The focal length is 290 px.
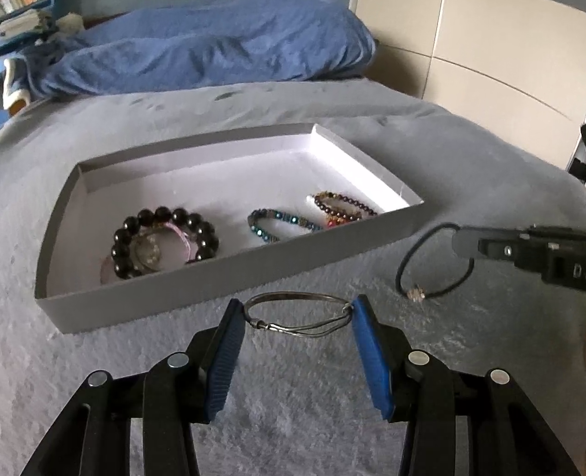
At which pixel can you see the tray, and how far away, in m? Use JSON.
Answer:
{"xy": [226, 286], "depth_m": 0.170}

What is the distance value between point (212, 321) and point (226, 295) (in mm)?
21

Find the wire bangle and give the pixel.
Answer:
(298, 316)

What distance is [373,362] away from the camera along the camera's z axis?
84mm

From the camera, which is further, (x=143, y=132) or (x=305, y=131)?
(x=143, y=132)

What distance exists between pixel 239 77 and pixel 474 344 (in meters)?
0.95

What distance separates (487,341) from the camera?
15.3 centimetres

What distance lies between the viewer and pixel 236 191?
268 millimetres

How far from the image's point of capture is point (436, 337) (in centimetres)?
15.9

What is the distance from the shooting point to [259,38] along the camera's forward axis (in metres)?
0.85

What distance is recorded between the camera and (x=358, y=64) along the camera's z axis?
896mm

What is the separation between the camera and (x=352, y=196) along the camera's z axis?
278 millimetres

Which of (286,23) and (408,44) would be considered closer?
(286,23)

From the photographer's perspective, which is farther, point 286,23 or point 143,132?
point 286,23

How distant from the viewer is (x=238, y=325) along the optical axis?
0.11 metres

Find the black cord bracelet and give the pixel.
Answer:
(432, 265)

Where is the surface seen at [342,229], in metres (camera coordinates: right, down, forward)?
(0.032, -0.006, 0.185)

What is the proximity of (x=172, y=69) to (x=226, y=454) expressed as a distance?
0.97 m

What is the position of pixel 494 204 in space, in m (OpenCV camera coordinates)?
(0.267, -0.044, 0.308)

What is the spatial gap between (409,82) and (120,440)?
1806 millimetres
